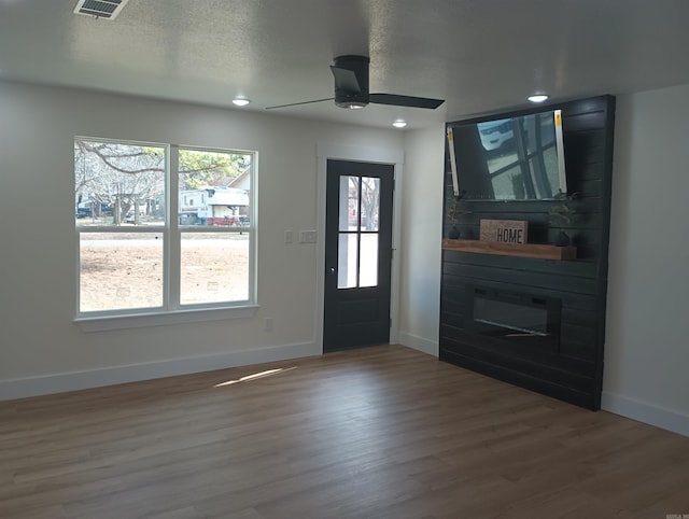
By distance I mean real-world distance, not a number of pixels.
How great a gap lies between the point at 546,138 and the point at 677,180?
98 cm

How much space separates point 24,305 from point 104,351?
2.41 ft

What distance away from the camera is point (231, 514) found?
282 cm

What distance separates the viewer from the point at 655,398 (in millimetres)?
4148

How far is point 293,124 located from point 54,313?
2.79 meters

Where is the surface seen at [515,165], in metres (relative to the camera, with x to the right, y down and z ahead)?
(1.46, -0.81, 4.82)

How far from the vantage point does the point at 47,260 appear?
178 inches

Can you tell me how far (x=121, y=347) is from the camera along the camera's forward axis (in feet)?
16.0

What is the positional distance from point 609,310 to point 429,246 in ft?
7.01

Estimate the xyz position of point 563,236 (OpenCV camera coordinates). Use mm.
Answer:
(1759, -186, 4516)

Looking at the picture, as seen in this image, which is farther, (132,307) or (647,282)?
(132,307)

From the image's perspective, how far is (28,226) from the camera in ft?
14.6

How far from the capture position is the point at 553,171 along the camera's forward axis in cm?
451

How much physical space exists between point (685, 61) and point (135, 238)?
170 inches

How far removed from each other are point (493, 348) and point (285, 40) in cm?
349

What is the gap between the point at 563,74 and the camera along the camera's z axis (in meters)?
3.72

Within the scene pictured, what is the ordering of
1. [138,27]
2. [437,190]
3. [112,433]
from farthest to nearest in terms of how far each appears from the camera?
[437,190] > [112,433] > [138,27]

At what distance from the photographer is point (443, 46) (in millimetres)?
3115

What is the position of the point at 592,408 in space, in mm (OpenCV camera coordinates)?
(1955, 1174, 4430)

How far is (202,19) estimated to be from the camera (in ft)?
9.02

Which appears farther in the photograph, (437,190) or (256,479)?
(437,190)

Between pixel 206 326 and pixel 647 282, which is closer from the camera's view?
pixel 647 282

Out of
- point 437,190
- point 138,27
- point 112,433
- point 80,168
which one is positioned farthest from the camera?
point 437,190
